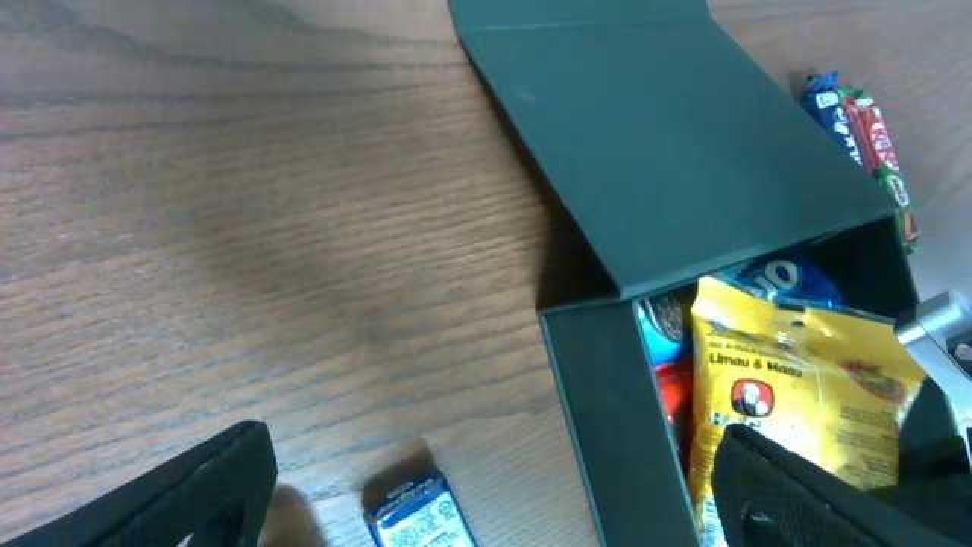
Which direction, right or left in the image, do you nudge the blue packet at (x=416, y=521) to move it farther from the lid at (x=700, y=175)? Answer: left
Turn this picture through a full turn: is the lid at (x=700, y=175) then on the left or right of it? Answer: right
